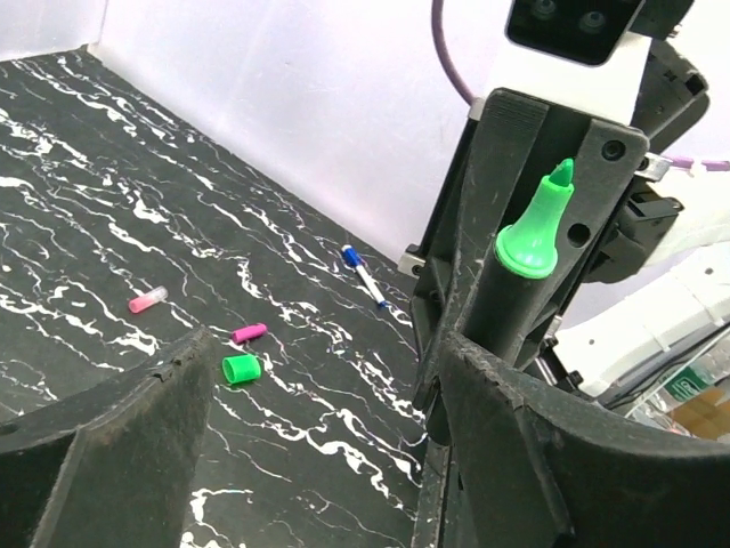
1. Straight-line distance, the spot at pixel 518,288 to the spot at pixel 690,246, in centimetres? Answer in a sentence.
The distance from the spot at pixel 518,288 to the spot at pixel 690,246 is 29.6 centimetres.
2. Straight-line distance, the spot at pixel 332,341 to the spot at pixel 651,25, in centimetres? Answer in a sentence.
The distance from the spot at pixel 332,341 to the spot at pixel 651,25 is 45.7 centimetres.
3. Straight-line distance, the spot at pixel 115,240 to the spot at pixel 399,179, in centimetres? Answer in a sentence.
The distance from the spot at pixel 115,240 to the spot at pixel 399,179 is 43.3 centimetres.
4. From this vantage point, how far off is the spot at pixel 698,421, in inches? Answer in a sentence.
The distance from the camera to the spot at pixel 698,421 is 98.0 inches.
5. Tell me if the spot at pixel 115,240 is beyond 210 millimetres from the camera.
Yes
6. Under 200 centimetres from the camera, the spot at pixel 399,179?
Yes
